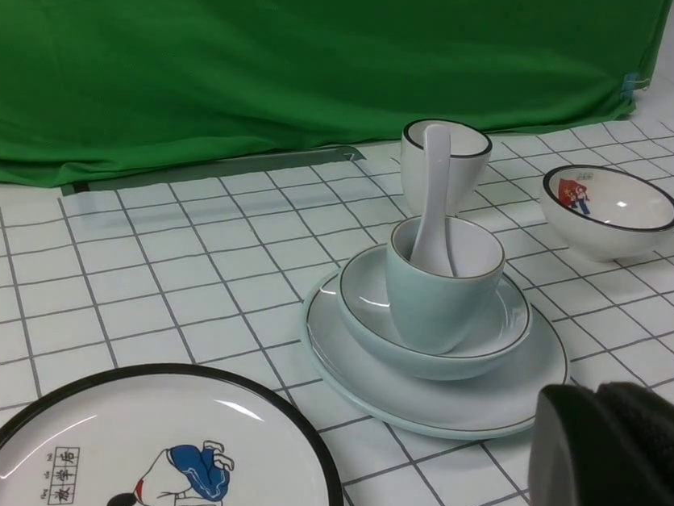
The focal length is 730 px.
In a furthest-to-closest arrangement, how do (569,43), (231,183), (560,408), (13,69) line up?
1. (569,43)
2. (231,183)
3. (13,69)
4. (560,408)

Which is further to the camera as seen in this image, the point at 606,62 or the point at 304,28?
the point at 606,62

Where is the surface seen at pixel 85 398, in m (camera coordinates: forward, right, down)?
(0.420, -0.146, 0.084)

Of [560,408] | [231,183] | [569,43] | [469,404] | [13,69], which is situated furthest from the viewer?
[569,43]

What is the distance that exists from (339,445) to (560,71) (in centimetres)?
59.6

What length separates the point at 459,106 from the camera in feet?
2.711

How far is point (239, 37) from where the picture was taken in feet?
2.208

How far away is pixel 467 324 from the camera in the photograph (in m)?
0.470

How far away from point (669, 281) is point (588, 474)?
1.958 feet

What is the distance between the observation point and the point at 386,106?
2.573 ft

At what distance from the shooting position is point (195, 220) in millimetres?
625

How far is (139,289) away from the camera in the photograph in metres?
0.538

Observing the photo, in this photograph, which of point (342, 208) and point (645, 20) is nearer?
point (342, 208)

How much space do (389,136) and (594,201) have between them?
0.228 meters

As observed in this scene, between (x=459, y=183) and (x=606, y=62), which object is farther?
(x=606, y=62)

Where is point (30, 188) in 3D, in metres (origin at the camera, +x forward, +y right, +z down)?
(0.639, -0.272, -0.057)

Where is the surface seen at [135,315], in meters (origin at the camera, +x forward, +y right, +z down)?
(0.513, -0.143, 0.045)

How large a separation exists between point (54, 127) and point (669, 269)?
1.832 ft

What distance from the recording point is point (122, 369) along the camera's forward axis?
0.435 metres

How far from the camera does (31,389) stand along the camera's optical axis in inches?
17.46

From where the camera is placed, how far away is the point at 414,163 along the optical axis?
0.631 meters

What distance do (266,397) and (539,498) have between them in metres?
0.329

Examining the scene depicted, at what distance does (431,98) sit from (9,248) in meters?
0.465
